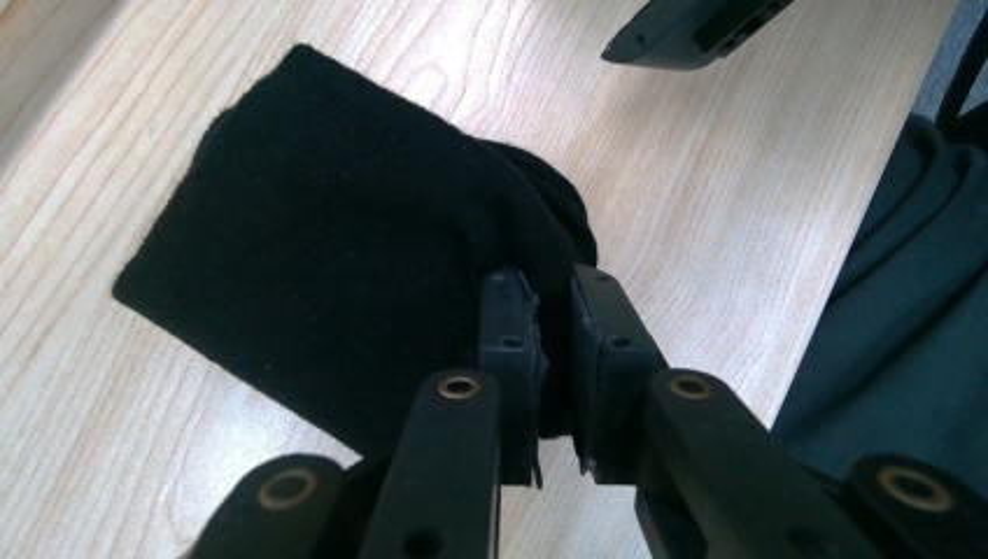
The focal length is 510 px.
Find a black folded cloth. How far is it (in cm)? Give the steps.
Location: (327, 234)
Edge pixels: (288, 406), (458, 131)
Size in the image = sqrt((458 - 288)^2 + (406 - 131)^2) = 323 px
Actual size ≈ 6.2 cm
Depth = focal length * actual size / size in the image = 510 * 6.2 / 323 = 9.8 cm
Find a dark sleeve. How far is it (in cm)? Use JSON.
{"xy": [909, 327], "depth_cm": 20.7}
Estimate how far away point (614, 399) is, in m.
0.076
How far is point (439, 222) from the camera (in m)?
0.098
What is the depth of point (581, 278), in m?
0.093
